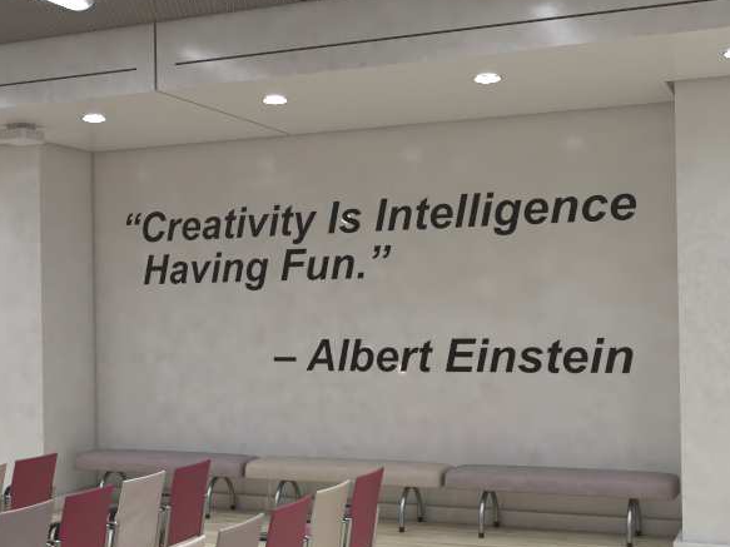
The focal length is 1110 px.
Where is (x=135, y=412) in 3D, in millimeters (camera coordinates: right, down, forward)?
(-2279, 1382, 10921)

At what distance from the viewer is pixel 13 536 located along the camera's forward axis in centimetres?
548

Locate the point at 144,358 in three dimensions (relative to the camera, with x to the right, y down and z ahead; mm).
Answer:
(-2184, 844, 10899)

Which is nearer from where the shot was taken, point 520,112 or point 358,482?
point 358,482

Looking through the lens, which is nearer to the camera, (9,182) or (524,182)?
(524,182)

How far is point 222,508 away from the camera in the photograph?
1042 centimetres

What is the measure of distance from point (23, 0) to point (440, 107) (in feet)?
11.0

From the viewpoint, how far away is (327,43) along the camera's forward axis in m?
7.65

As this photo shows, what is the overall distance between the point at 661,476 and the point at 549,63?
3360 mm

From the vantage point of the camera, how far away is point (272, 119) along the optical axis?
9.48 m

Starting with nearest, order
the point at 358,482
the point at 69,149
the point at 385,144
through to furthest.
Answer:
the point at 358,482, the point at 385,144, the point at 69,149

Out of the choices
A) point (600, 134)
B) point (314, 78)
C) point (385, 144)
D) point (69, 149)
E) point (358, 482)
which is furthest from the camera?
point (69, 149)

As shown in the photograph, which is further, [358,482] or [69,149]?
[69,149]

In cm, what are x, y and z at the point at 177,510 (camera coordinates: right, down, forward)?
(-120, 151, 699)

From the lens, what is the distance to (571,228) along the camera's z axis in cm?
940

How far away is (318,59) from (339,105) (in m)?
1.27

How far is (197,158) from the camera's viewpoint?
35.2ft

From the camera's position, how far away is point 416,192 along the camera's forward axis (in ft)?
32.5

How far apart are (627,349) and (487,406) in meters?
1.28

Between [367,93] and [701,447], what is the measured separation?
3589 millimetres

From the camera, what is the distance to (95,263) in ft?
36.5

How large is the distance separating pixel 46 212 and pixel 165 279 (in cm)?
130

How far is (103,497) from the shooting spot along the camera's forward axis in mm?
6189
